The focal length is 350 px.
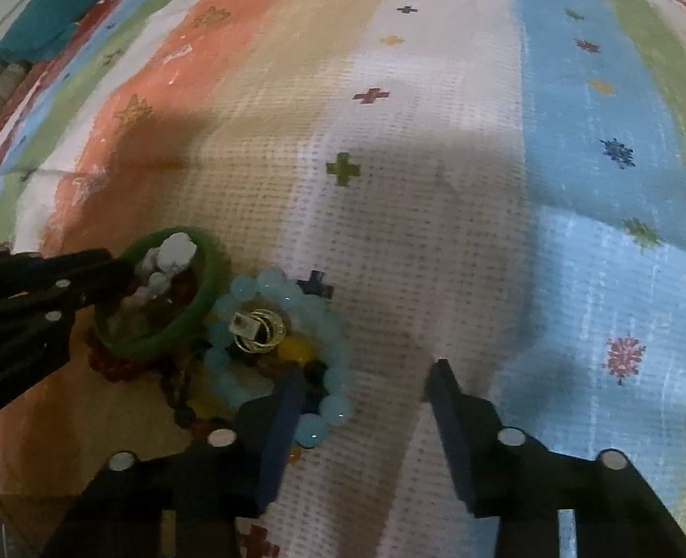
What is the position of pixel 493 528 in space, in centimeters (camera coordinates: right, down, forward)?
(5.4, 9.4, 9.9)

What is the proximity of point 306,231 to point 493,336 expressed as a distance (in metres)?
0.09

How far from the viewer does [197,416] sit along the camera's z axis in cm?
13.6

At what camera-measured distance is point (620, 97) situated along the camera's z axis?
0.15m

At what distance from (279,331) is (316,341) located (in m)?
0.02

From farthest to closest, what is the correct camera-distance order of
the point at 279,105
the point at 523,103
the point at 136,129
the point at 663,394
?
1. the point at 136,129
2. the point at 279,105
3. the point at 523,103
4. the point at 663,394

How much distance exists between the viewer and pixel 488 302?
128 mm

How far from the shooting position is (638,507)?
4.2cm

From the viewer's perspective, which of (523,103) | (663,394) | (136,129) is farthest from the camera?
(136,129)

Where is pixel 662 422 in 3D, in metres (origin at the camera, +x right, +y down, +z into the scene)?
(0.140, 0.064, 0.098)

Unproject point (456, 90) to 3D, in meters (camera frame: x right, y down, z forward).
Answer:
(0.061, -0.106, 0.170)

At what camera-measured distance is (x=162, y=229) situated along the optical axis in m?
0.18

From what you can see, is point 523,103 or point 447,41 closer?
point 523,103

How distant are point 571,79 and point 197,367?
271 mm

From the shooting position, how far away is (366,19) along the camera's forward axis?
0.21 m

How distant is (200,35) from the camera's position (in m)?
0.24

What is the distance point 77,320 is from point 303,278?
0.14 metres

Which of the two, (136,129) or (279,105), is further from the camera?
(136,129)

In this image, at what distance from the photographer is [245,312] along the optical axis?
0.475ft

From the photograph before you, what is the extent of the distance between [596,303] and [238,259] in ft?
0.53

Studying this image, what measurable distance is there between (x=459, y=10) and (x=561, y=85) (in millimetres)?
106

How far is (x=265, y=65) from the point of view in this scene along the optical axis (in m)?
0.21
